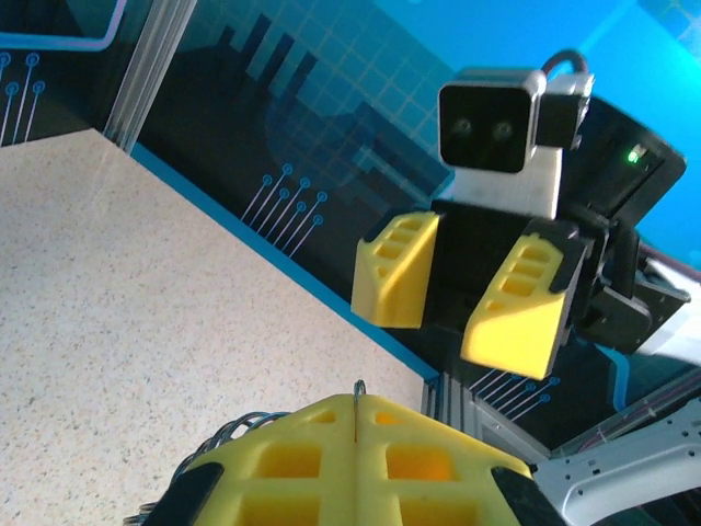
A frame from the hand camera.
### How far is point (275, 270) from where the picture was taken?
0.719 meters

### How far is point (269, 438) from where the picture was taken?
0.071 meters

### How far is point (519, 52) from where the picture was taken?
0.568 meters

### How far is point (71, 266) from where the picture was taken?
0.489 meters

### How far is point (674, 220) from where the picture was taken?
0.618 meters

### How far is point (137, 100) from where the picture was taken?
0.694 meters

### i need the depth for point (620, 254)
0.266 meters

